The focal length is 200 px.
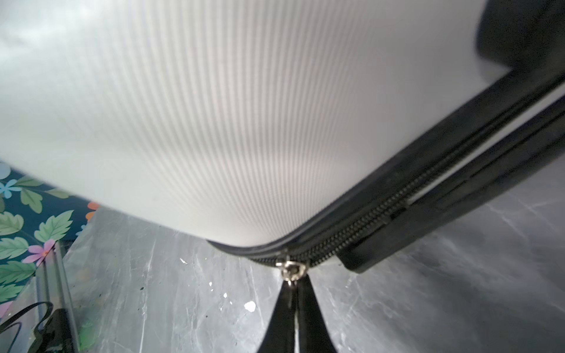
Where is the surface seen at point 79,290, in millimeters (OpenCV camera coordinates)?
(-386, 200, 352)

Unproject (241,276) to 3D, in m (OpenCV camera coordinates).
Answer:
(-0.060, 0.110, 0.219)

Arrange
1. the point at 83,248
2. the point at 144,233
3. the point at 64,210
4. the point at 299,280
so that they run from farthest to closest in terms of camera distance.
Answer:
the point at 64,210, the point at 83,248, the point at 144,233, the point at 299,280

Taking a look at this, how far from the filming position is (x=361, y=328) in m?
0.155

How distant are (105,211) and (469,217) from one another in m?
0.624

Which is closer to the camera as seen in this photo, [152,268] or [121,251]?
[152,268]

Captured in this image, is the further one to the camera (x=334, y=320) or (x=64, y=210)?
(x=64, y=210)

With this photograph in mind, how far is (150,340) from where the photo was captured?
0.239 m

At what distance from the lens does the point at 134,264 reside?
31.3cm

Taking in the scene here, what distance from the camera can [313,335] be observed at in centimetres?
6.0

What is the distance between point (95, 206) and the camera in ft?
1.709

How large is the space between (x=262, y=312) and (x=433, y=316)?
14.4cm

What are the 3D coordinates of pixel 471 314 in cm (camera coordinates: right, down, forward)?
(11.7, 9.1, 13.2)

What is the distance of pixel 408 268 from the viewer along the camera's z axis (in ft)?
0.515

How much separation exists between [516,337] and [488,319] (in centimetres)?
1.3

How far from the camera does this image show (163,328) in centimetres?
23.8

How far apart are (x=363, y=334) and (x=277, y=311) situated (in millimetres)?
124

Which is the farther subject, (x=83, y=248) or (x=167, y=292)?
(x=83, y=248)

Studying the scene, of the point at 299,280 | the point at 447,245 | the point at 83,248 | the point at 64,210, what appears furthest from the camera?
the point at 64,210

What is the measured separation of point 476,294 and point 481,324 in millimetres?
16

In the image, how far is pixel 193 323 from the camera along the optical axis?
22.2cm

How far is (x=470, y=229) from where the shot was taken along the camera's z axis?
0.150 meters

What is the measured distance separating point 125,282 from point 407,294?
38.8 centimetres
